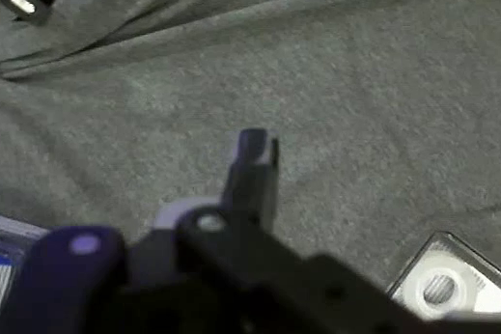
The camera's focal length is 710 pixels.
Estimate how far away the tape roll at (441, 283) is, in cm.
53.5
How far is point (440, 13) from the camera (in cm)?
53.0
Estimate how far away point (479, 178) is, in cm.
53.2
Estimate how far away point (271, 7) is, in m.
0.51
